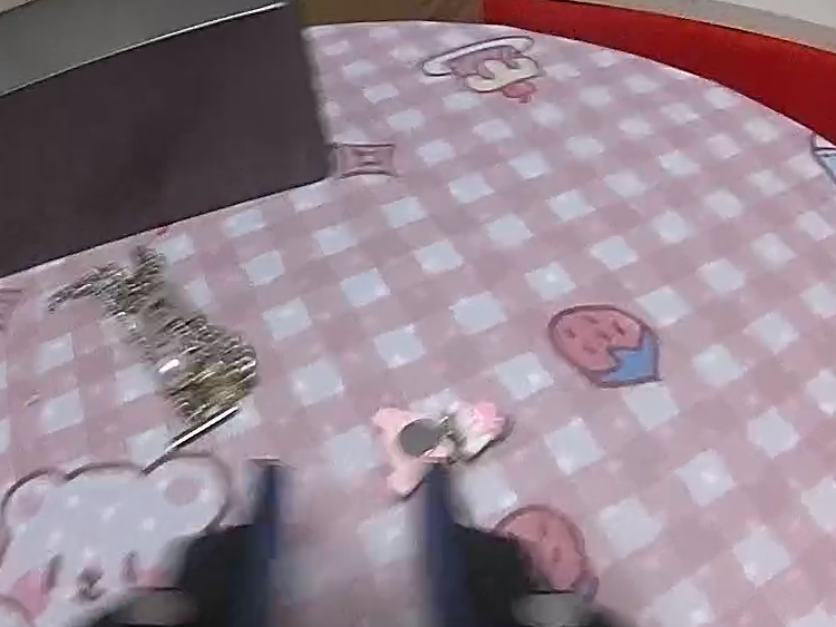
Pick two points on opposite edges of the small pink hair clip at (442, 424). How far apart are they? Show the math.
Actual size ≈ 2.8 cm
Opposite edges: (387, 456), (483, 402)
Size in the image = √((483 - 387)² + (456 - 402)²) = 110 px
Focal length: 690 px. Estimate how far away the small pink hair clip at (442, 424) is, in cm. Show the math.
Depth = focal length · actual size / size in the image = 690 · 2.8 / 110 = 17.6 cm
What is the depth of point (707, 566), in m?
0.132
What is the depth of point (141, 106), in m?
0.201
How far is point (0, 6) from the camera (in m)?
0.748
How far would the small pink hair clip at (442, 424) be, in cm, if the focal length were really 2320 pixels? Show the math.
Depth = focal length · actual size / size in the image = 2320 · 2.8 / 110 = 59.1 cm
